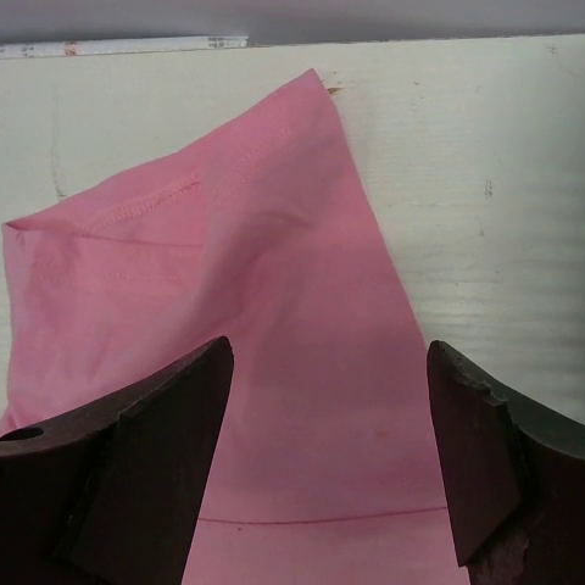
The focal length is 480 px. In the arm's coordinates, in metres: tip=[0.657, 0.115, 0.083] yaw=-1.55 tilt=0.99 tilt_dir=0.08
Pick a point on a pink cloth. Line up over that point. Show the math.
Pink cloth: pixel (243, 237)
Spot straight below the gripper: (344, 351)
Error right in the picture ≈ -0.037 m
Error up in the picture ≈ 0.043 m
Picture right, in the arm's axes = (cos(yaw), sin(yaw)) = (cos(-1.55), sin(-1.55)) = (0.021, -1.000)
Picture up, in the arm's axes = (-sin(yaw), cos(yaw)) = (1.000, 0.021)
Move = error right · picture right + error up · picture up = -0.037 · (0.021, -1.000) + 0.043 · (1.000, 0.021) = (0.042, 0.038) m
Goal = tip + move = (0.657, 0.115) + (0.042, 0.038) = (0.699, 0.153) m
Length of the move = √(0.042² + 0.038²) = 0.057 m
Already lined up (within 0.02 m)? 0.057 ≥ 0.02, so no
